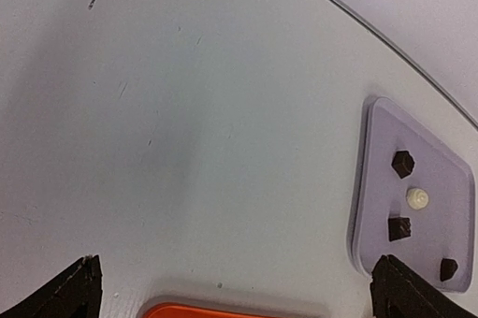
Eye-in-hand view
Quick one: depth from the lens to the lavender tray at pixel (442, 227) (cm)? 37.6
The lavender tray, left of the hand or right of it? right
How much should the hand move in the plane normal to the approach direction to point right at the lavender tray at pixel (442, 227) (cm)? right by 29.8, then down by 21.8
